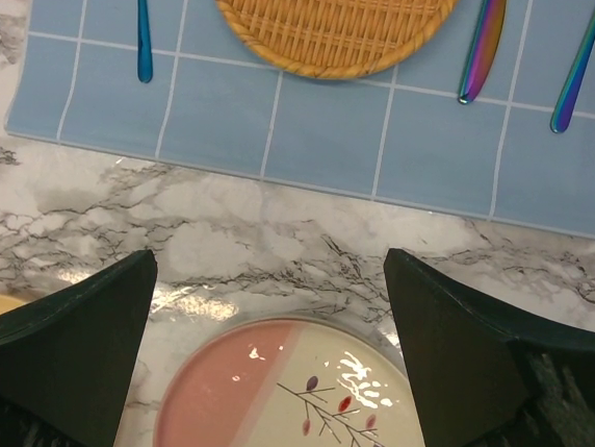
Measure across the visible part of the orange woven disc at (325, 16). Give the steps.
Physical span ≈ 15.0 cm
Endpoints: (224, 16), (446, 16)
Span in pixels = 446 - 224 = 222 px
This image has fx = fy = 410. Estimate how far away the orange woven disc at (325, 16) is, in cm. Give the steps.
Depth = focal length × physical span / span in pixels = 410 × 15.0 / 222 = 27.7 cm
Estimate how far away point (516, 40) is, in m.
0.283
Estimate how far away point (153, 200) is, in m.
0.322
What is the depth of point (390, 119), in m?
0.295
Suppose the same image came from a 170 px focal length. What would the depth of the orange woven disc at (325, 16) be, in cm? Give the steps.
Depth = focal length × physical span / span in pixels = 170 × 15.0 / 222 = 11.5 cm
